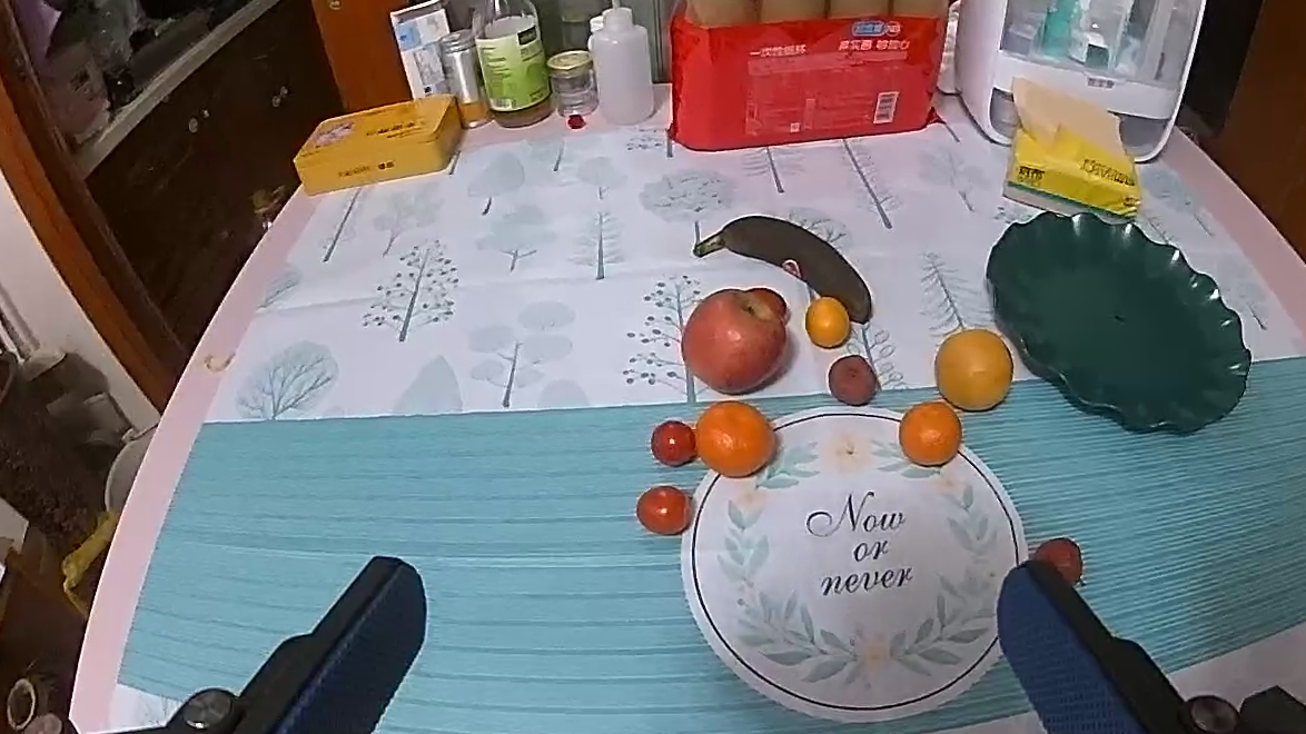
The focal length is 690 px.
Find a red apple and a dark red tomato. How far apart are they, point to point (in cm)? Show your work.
Red apple: at (735, 337), depth ≈ 41.8 cm
Dark red tomato: at (673, 443), depth ≈ 40.3 cm
Offset across the image ≈ 7.3 cm
Depth offset = 41.8 − 40.3 = 1.5 cm
Total distance = √(offset across the image² + depth offset²) = √(7.3² + 1.5²) = 7.5 cm
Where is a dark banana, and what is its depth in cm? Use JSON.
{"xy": [760, 237], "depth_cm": 52.8}
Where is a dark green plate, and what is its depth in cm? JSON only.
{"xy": [1106, 313], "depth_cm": 48.5}
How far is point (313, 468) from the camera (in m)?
0.421
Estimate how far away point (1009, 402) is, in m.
0.439
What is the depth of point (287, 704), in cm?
6.8
